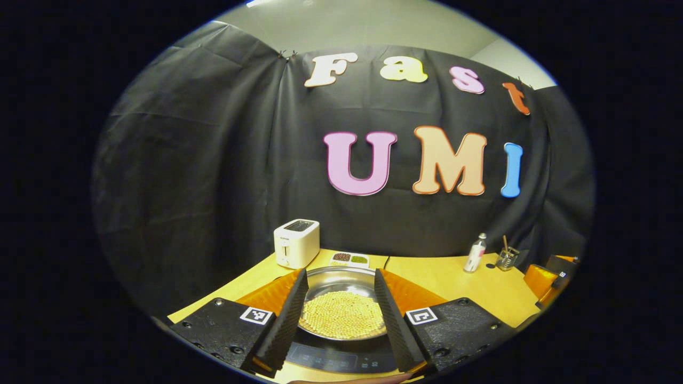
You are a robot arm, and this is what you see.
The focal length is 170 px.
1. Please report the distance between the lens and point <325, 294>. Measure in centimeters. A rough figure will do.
about 36 cm
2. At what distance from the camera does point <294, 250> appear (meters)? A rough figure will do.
about 0.52 m
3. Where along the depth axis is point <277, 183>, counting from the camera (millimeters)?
about 762 mm
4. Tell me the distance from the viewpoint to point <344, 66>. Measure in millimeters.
about 642 mm
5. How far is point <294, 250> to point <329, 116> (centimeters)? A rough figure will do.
about 64 cm
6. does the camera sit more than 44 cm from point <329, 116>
yes
